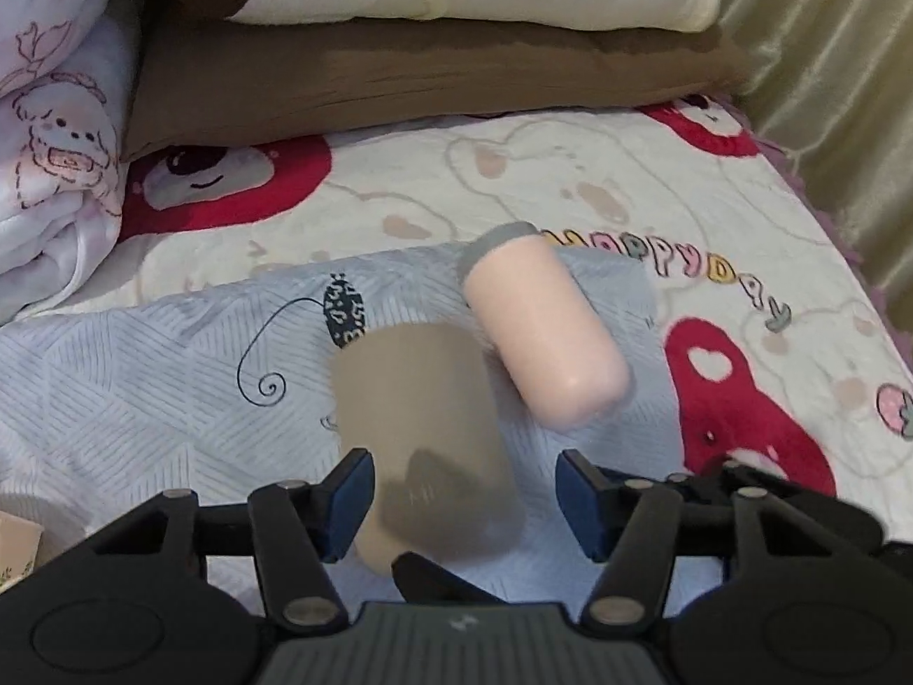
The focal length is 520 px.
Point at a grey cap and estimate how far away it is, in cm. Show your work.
Position in the image: (497, 242)
Opposite edges: (456, 270), (528, 222)
Size in pixels = sqrt((528 - 456)^2 + (270 - 222)^2) = 87 px
Real size ≈ 5.1 cm
Distance from the camera = focal length * real size / size in pixels = 520 * 5.1 / 87 = 30.5 cm
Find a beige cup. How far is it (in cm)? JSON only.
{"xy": [426, 437], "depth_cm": 20.5}
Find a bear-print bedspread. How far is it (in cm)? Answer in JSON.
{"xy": [769, 271], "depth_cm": 45.2}
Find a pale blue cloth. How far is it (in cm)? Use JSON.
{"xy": [125, 397], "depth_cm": 25.6}
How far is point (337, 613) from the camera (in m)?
0.061
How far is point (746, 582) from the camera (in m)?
0.062
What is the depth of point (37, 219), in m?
0.231
